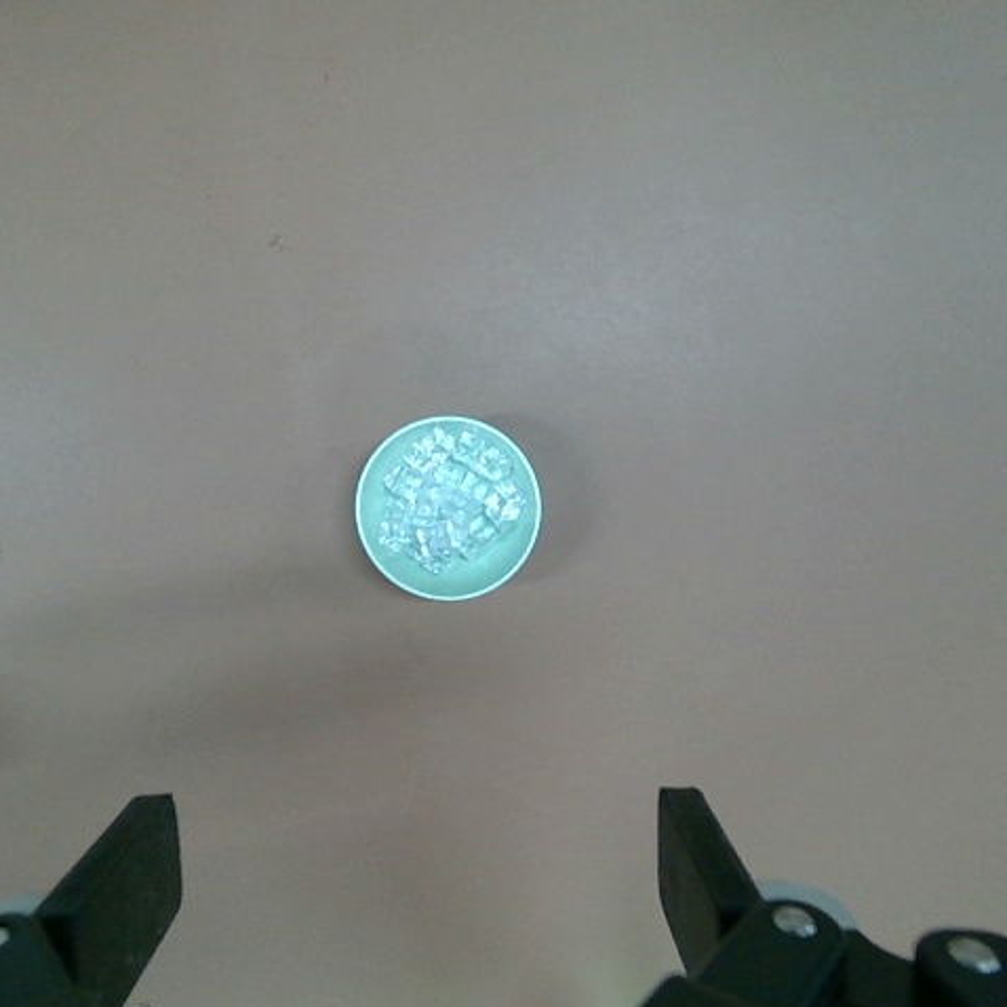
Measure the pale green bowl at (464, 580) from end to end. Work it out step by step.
Physical size: about 13.5 cm
Edges: (448, 416), (448, 599)
Size in pixels = 599 - 416 = 183 px
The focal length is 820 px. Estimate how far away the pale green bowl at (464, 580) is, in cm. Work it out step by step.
Depth = focal length * physical size / size in pixels = 820 * 13.5 / 183 = 60.5 cm
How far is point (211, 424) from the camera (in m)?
0.640
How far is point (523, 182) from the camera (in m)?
0.613
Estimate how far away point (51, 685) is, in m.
0.666
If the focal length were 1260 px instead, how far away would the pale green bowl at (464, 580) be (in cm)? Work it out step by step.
Depth = focal length * physical size / size in pixels = 1260 * 13.5 / 183 = 93.0 cm
